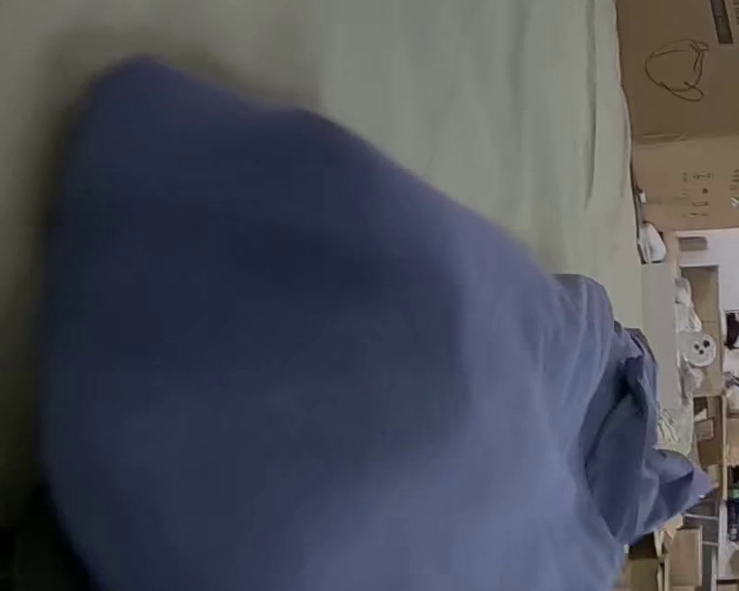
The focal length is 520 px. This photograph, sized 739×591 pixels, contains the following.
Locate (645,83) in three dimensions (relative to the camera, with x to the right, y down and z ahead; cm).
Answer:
(47.2, -37.9, 76.4)

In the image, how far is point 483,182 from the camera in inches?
7.94

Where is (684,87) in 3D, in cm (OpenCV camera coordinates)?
(53.0, -36.5, 72.4)

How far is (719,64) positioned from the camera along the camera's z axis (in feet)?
2.265

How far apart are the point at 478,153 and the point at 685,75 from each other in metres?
0.798

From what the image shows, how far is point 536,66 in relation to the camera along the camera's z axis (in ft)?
0.870

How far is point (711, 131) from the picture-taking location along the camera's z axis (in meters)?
0.687

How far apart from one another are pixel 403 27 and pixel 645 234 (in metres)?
1.117

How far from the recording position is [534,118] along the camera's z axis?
0.852 feet

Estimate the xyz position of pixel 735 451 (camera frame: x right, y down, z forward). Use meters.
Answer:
(1.982, 0.983, 2.338)

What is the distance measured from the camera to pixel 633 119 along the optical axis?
76.6 cm

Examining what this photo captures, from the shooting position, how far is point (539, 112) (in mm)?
271

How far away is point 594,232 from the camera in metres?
0.413

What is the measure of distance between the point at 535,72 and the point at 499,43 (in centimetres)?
6.4

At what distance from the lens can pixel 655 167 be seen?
0.813m

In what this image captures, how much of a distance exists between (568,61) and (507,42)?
155mm

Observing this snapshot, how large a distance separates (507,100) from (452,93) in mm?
62
